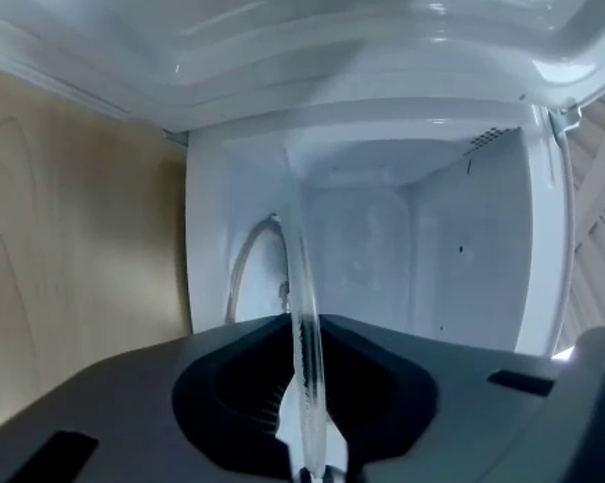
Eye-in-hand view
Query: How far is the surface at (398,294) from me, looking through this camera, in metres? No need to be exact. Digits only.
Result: 0.35
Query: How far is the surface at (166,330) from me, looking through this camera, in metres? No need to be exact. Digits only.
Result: 0.13
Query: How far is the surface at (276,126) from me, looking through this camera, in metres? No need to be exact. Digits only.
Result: 0.11
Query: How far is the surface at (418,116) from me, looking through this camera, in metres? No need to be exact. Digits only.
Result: 0.08
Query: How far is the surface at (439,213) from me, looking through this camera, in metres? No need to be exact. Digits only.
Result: 0.24
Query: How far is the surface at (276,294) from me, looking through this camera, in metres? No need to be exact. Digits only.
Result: 0.23
